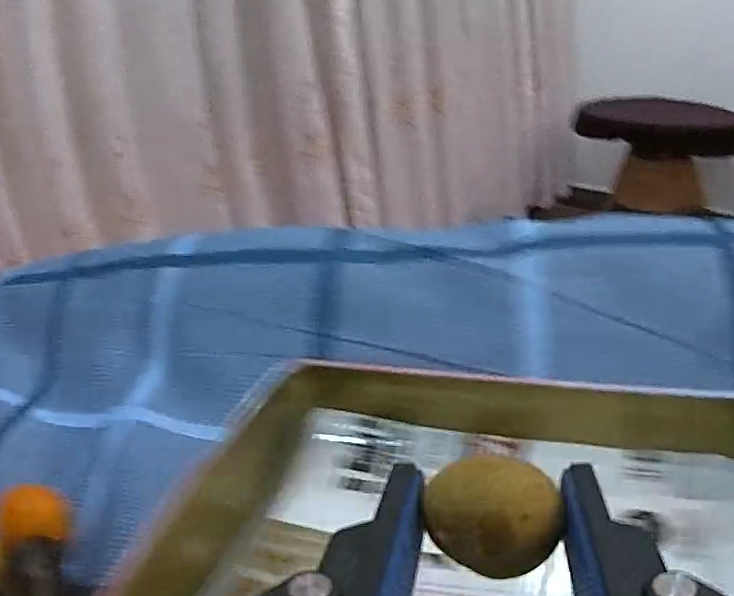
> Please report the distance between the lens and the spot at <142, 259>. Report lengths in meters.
0.351
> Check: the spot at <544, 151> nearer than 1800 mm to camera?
no
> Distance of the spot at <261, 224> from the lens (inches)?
55.4
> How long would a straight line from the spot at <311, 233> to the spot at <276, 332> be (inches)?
2.6
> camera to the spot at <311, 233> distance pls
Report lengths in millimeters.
329
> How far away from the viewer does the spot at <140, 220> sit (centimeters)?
117.4
